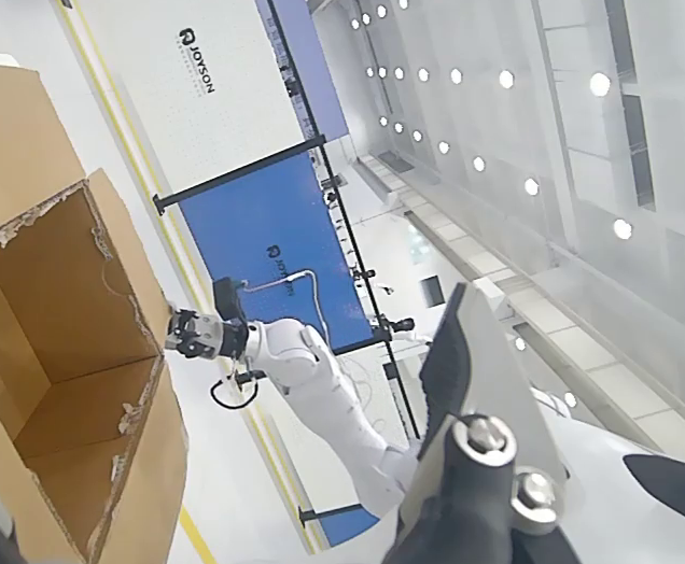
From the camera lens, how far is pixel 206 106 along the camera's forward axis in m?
3.016

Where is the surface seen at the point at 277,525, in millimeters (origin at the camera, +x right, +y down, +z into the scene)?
(-434, 1678, 3566)

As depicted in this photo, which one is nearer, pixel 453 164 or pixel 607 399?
pixel 607 399

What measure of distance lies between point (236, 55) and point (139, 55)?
58.8 centimetres

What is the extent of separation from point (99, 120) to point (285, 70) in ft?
3.848

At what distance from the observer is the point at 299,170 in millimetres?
3261

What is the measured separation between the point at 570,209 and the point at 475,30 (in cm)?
251.3

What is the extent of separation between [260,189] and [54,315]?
2.798 metres

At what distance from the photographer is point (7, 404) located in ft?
1.599

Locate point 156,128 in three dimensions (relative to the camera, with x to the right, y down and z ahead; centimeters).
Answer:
(-113.1, -96.3, 304.3)

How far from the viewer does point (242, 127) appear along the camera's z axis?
309.1 cm

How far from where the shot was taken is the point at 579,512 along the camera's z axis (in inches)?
20.00

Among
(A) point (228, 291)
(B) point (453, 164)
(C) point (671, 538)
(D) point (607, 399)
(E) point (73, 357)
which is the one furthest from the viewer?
(B) point (453, 164)

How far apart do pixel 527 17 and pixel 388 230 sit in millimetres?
2918

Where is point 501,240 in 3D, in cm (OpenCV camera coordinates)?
(217.6, -58.8, 798.4)

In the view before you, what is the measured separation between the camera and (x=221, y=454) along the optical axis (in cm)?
298.3

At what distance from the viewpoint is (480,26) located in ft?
22.466

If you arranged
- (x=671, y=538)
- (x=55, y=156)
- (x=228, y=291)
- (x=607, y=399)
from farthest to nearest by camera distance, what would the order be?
(x=607, y=399), (x=228, y=291), (x=671, y=538), (x=55, y=156)

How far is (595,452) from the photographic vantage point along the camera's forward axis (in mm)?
573

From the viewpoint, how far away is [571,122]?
626.6 cm

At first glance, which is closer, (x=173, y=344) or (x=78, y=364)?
(x=78, y=364)

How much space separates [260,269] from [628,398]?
442.2 cm

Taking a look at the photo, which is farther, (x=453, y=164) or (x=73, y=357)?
(x=453, y=164)
